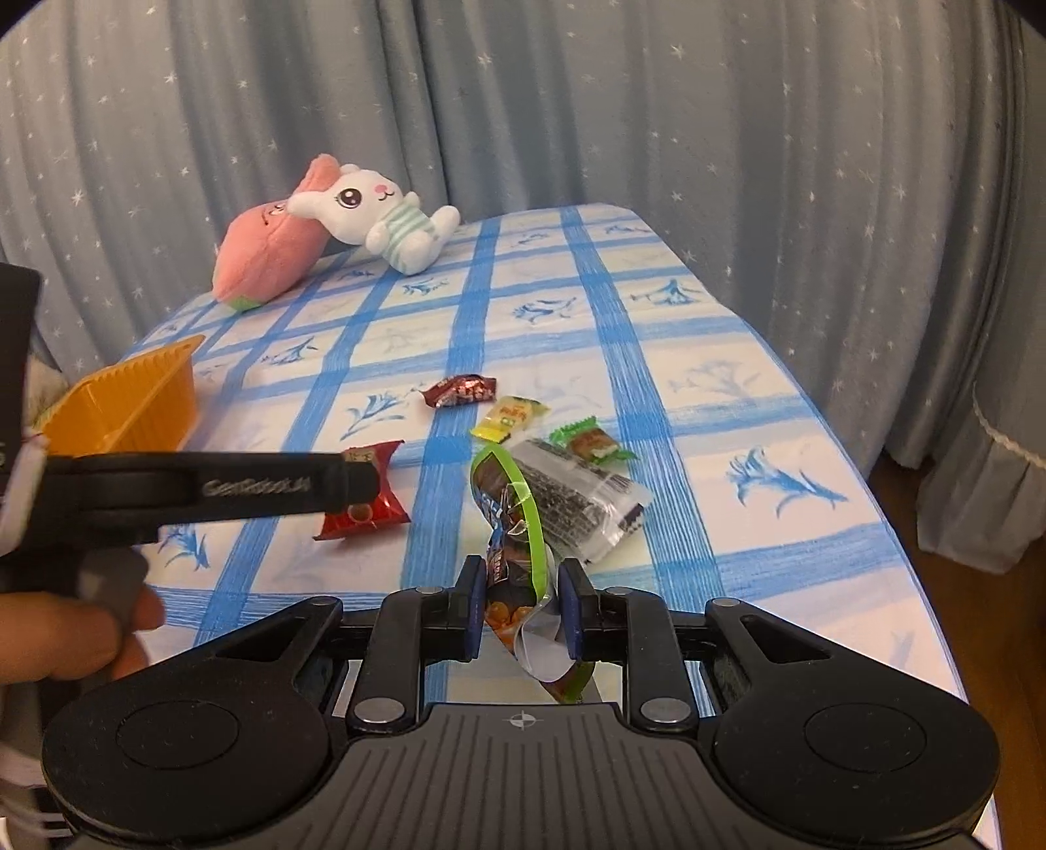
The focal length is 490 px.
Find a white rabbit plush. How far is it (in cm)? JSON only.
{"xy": [365, 208], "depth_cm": 48.1}
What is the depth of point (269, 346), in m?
0.461
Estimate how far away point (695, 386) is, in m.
0.302
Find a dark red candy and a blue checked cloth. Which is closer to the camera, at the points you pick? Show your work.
Dark red candy: pixel (463, 388), depth ≈ 31.8 cm
Blue checked cloth: pixel (572, 305), depth ≈ 40.8 cm
Comparison: 31.8 < 40.8
Closer: dark red candy
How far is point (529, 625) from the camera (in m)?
0.126
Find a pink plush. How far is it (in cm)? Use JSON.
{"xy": [267, 252], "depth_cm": 51.6}
